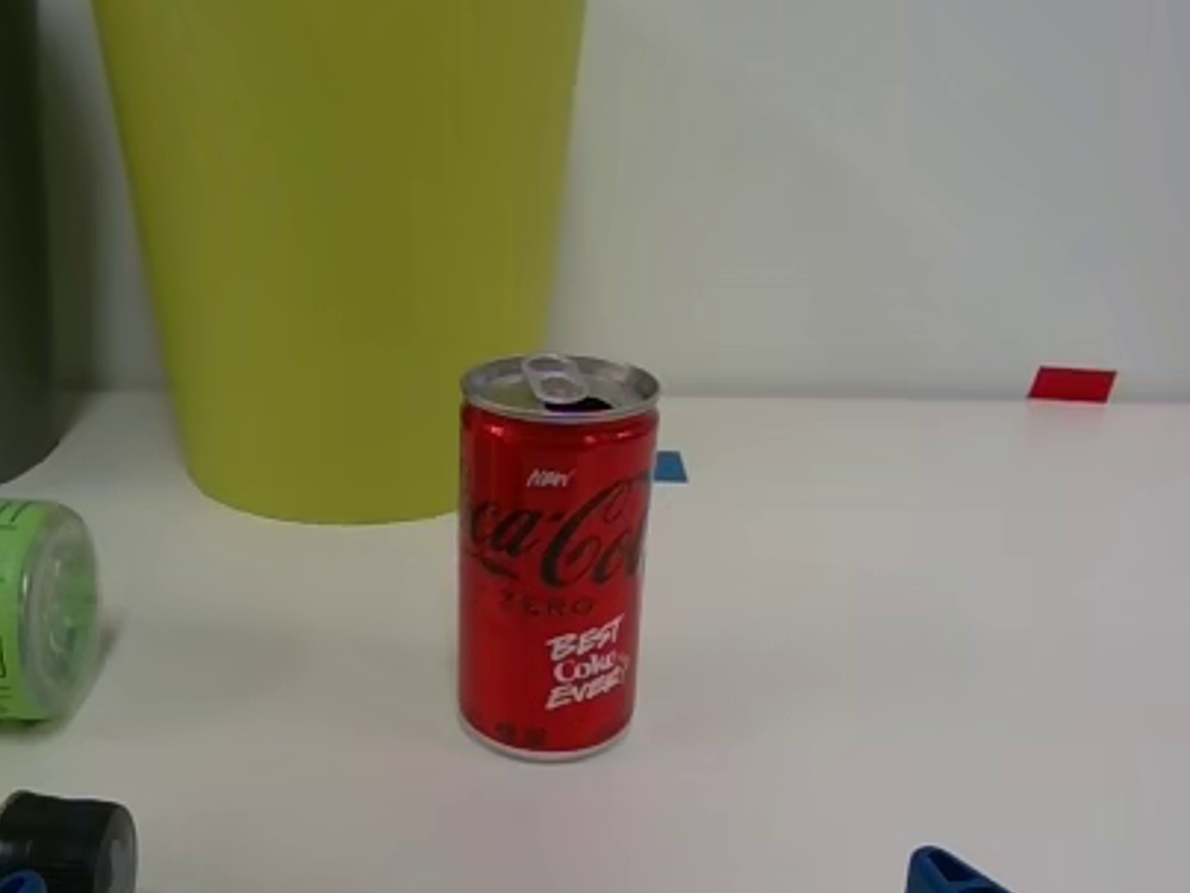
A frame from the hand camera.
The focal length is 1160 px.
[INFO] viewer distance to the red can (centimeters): 28.8
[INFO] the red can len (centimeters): 11.1
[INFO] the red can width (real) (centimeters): 4.8
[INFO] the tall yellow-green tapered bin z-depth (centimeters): 39.8
